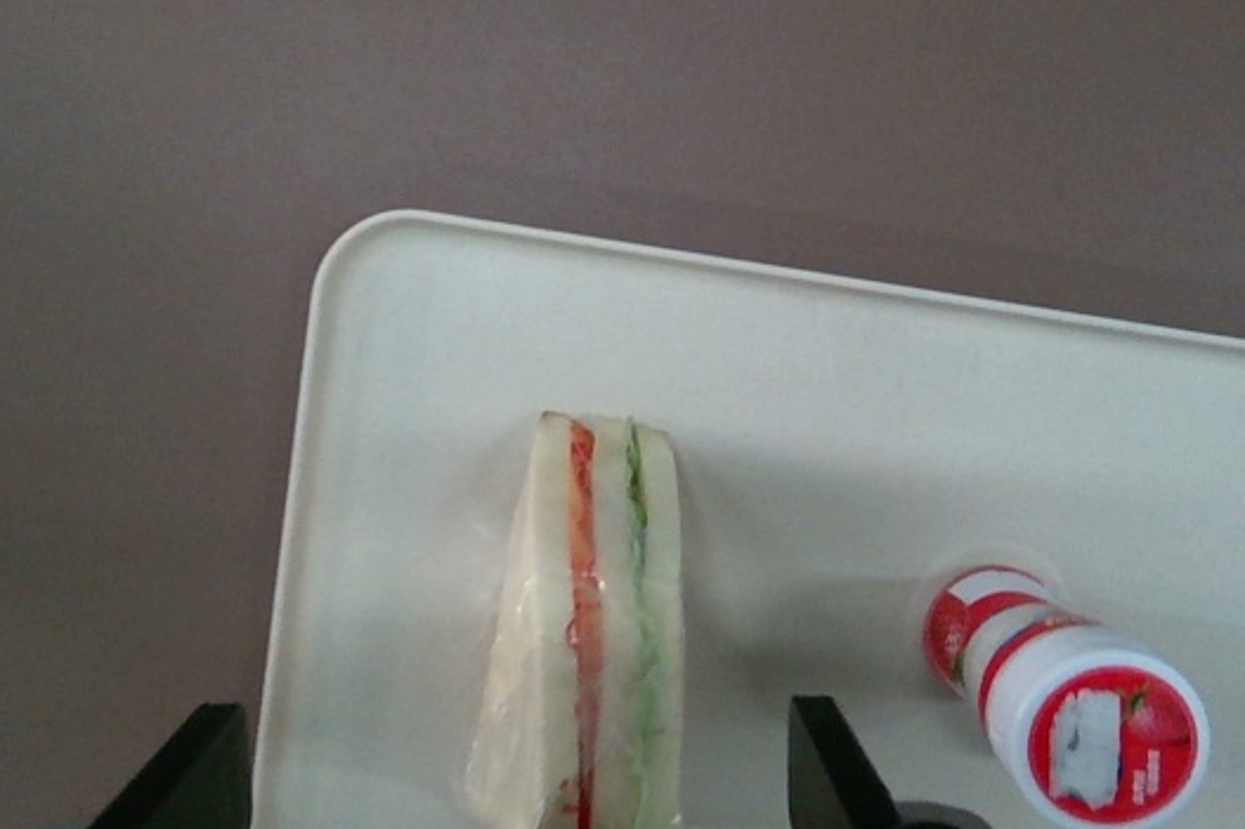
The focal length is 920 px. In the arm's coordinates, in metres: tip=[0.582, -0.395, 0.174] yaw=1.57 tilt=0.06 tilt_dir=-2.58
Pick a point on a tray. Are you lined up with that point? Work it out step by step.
Tray: at (875, 435)
Spot straight below the gripper: (554, 492)
Error right in the image ≈ 0.112 m
Error up in the image ≈ 0.012 m
Image right, in the arm's axes = (cos(yaw), sin(yaw)) = (cos(1.57), sin(1.57)) = (0.001, 1.000)
Image up, in the arm's axes = (-sin(yaw), cos(yaw)) = (-1.000, 0.001)
Move = error right · image right + error up · image up = 0.112 · (0.001, 1.000) + 0.012 · (-1.000, 0.001) = (-0.012, 0.112) m
Goal = tip + move = (0.582, -0.395) + (-0.012, 0.112) = (0.570, -0.283) m
Length of the move = √((-0.012)² + 0.112²) = 0.113 m
Lined up (within 0.02 m)? 0.113 ≥ 0.02, so no
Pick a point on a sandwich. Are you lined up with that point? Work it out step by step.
Sandwich: at (570, 782)
Spot straight below the gripper: (554, 492)
Error right in the image ≈ 0.007 m
Error up in the image ≈ -0.063 m
Image right, in the arm's axes = (cos(yaw), sin(yaw)) = (cos(1.57), sin(1.57)) = (0.001, 1.000)
Image up, in the arm's axes = (-sin(yaw), cos(yaw)) = (-1.000, 0.001)
Move = error right · image right + error up · image up = 0.007 · (0.001, 1.000) + (-0.063) · (-1.000, 0.001) = (0.063, 0.007) m
Goal = tip + move = (0.582, -0.395) + (0.063, 0.007) = (0.645, -0.388) m
Length of the move = √(0.063² + 0.007²) = 0.063 m
Lined up (within 0.02 m)? 0.063 ≥ 0.02, so no
